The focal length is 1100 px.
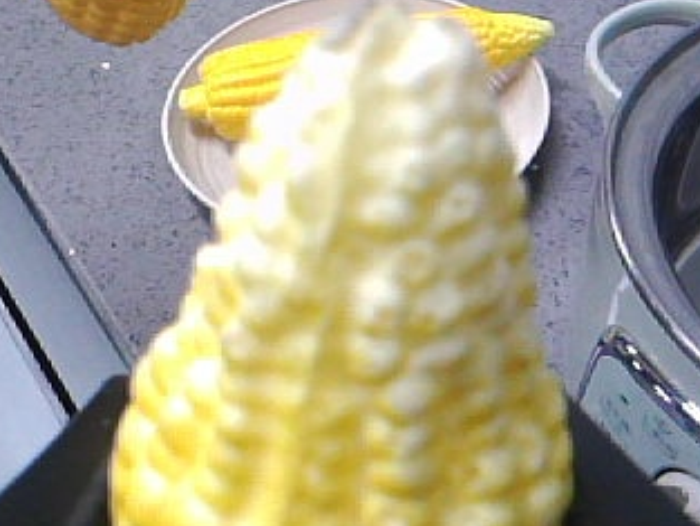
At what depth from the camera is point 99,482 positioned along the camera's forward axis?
0.306ft

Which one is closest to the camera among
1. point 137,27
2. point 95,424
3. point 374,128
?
point 374,128

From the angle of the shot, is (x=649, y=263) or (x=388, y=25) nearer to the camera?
(x=388, y=25)

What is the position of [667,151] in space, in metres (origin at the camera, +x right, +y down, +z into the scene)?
(0.111, -0.039, 0.384)

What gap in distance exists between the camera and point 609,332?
339 millimetres

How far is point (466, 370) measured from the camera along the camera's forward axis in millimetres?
82

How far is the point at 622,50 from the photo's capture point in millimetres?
619

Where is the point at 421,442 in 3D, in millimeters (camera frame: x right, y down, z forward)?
(5, 13, 81)

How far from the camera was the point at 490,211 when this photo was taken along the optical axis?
0.081m

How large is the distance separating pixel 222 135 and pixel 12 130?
0.131 metres

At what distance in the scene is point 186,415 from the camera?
0.277 feet

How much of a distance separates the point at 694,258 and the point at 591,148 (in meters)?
0.137

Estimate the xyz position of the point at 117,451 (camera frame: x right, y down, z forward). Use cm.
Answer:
(-2.0, 1.6, 9.5)

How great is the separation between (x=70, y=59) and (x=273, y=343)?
612mm

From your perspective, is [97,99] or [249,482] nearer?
[249,482]

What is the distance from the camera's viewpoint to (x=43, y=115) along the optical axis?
0.622 metres

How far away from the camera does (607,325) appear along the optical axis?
0.342 m

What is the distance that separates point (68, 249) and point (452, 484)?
48.8 centimetres

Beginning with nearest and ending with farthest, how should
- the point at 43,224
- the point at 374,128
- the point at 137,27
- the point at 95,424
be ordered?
the point at 374,128 < the point at 95,424 < the point at 137,27 < the point at 43,224

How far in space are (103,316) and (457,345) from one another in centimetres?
44.7

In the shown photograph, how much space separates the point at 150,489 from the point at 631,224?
0.915 feet

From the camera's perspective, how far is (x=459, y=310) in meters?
0.080

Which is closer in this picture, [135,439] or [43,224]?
[135,439]
